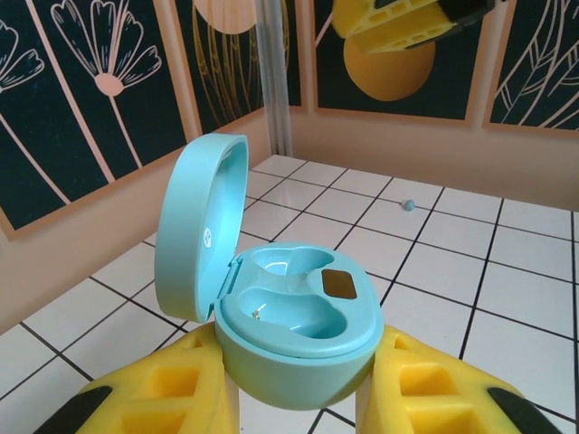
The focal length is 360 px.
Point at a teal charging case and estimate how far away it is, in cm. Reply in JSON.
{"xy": [294, 305], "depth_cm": 8.6}
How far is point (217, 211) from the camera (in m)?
0.101
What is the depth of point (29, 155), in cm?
44.6
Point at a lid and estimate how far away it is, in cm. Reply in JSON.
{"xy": [202, 212], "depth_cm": 6.2}
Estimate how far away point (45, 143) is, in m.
0.458
